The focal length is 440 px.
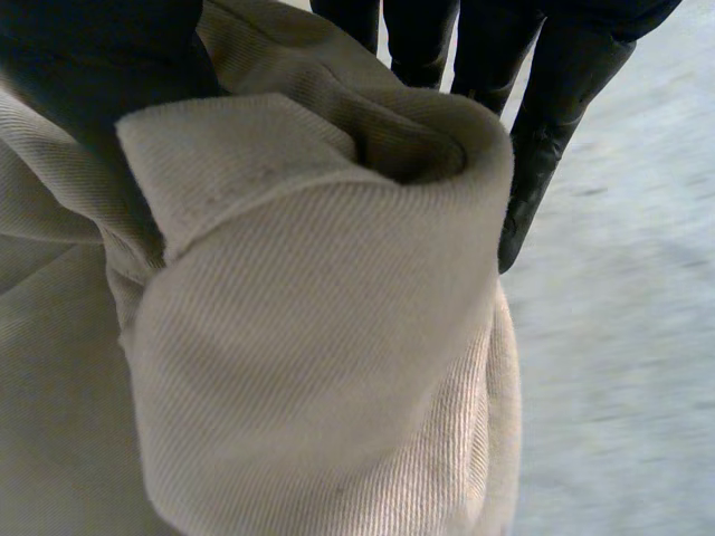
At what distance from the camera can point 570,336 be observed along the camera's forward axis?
1.543 feet

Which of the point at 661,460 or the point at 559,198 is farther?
the point at 559,198

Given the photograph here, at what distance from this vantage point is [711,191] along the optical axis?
487 millimetres

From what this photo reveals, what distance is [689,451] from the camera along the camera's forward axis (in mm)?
416

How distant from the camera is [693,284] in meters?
0.462

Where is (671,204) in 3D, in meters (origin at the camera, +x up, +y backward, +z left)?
(0.067, -0.492, -0.359)

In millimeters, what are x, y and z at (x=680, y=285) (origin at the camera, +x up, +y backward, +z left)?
(-22, -464, -348)

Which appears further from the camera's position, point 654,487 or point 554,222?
point 554,222

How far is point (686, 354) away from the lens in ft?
1.450

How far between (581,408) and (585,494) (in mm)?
80

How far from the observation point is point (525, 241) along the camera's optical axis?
0.514 meters

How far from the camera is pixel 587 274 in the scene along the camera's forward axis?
1.599 ft

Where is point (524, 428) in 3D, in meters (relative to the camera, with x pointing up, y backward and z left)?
(-0.169, -0.451, -0.176)

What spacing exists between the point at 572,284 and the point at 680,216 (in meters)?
0.144

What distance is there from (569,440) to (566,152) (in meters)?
0.334

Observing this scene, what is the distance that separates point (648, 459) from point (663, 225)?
0.819ft

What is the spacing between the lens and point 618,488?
41.8 cm

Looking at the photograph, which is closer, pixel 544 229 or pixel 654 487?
pixel 654 487

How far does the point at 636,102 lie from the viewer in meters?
0.540

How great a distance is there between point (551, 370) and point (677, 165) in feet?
0.929

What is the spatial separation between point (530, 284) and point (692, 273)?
0.166 m
